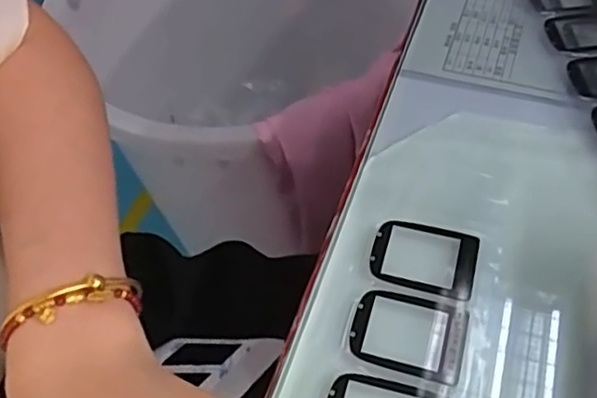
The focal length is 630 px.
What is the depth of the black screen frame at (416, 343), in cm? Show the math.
Edge pixels: (353, 317), (463, 348)
True size ≈ 5.2 cm
Size in pixels = sqrt((463 - 353)^2 + (348 - 317)^2) = 114 px
Depth = focal length * true size / size in pixels = 630 * 5.2 / 114 = 28.7 cm
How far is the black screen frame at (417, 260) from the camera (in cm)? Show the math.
Edge pixels: (372, 245), (474, 270)
True size ≈ 5.2 cm
Size in pixels = sqrt((474 - 372)^2 + (270 - 245)^2) = 105 px
Depth = focal length * true size / size in pixels = 630 * 5.2 / 105 = 31.2 cm
